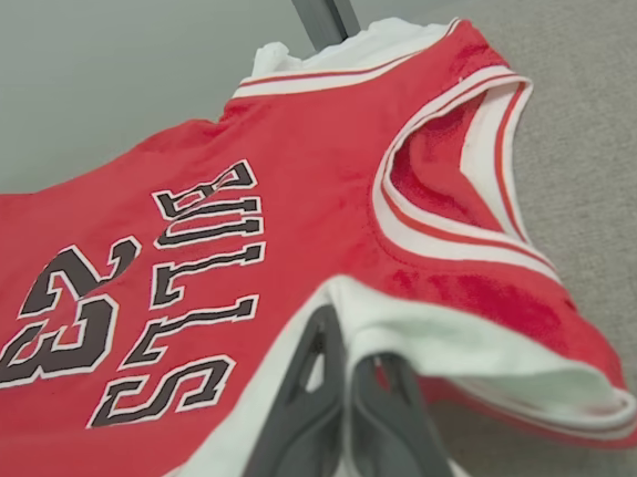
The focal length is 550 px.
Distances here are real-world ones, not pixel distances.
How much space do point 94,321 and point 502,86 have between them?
23.1cm

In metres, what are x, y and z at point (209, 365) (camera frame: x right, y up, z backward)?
(-0.044, -0.051, -0.217)

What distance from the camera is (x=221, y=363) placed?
21.5cm

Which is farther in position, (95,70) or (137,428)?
(95,70)

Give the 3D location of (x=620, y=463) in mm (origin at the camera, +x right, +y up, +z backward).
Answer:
(82, -61, -136)

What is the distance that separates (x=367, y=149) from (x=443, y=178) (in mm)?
54

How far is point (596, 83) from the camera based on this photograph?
24.3cm

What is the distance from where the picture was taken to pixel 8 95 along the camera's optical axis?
31.39 inches

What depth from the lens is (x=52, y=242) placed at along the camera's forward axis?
1.150ft

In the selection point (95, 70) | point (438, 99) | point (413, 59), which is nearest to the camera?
point (438, 99)

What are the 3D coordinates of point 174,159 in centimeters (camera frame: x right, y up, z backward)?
(-9.1, 4.9, -35.7)

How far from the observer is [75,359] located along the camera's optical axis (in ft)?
0.85

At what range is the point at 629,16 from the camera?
10.73 inches

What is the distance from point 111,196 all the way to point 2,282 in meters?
0.08

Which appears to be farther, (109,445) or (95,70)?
(95,70)

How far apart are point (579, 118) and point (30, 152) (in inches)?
32.91

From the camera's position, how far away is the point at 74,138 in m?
0.84

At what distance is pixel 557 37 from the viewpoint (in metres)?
0.28

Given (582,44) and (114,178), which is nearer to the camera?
(582,44)

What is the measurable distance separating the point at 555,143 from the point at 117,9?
0.63 m

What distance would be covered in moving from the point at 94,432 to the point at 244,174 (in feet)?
0.51

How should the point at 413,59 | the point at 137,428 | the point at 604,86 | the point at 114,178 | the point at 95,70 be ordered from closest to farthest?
the point at 137,428
the point at 604,86
the point at 413,59
the point at 114,178
the point at 95,70

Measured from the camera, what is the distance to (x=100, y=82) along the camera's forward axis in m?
0.77
